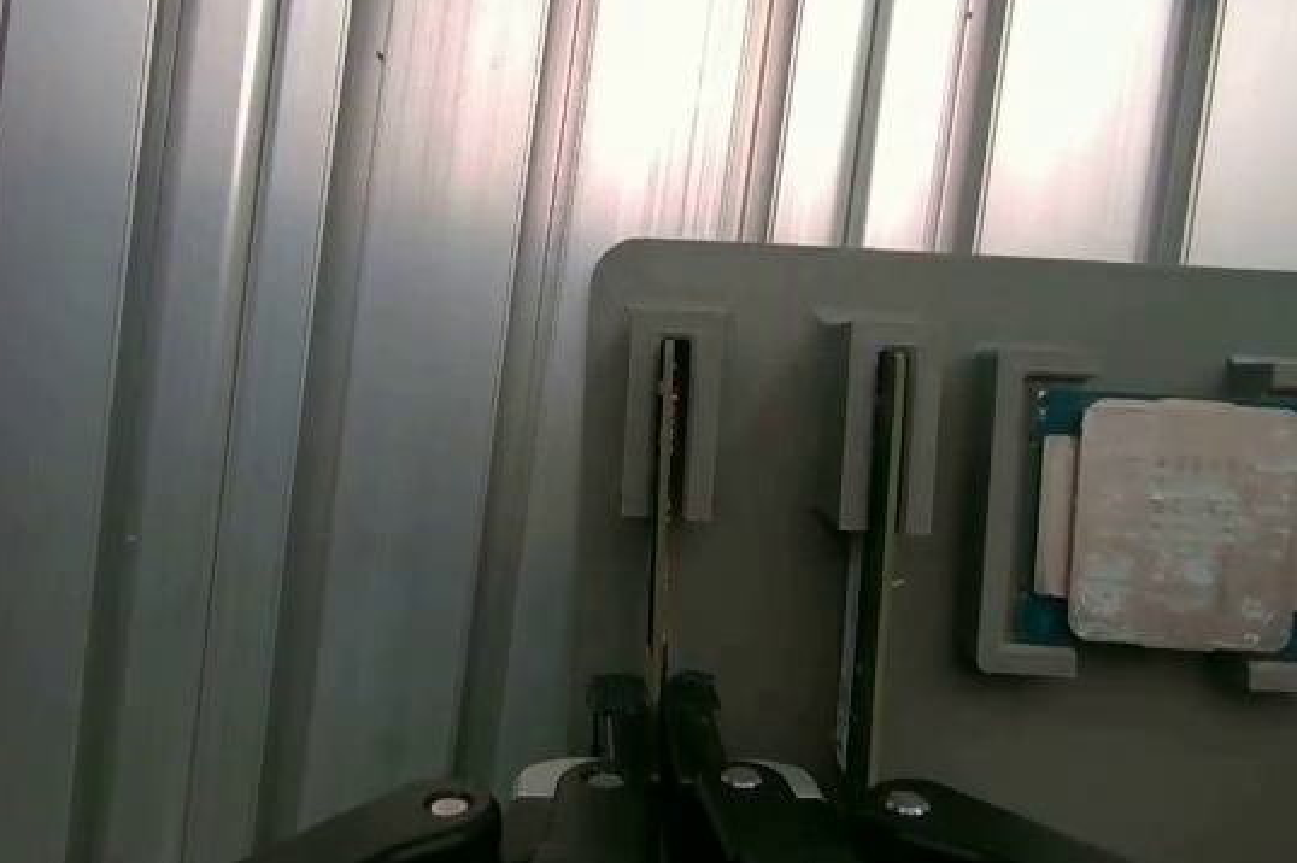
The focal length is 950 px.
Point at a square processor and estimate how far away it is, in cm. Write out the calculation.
Location: (1184, 524)
Opposite edges: (1171, 646), (1188, 401)
Span in the image = √((1188 − 1171)² + (646 − 401)²) = 246 px
True span ≈ 4.3 cm
Depth = focal length × true span / span in the image = 950 × 4.3 / 246 = 16.6 cm
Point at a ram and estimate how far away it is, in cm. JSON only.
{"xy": [668, 497], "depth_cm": 16.2}
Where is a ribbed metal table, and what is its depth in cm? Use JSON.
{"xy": [314, 283], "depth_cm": 19.1}
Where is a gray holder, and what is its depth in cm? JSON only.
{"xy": [765, 599], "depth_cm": 17.8}
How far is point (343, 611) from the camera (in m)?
0.192
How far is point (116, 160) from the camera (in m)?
0.193
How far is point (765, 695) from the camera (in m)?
0.179
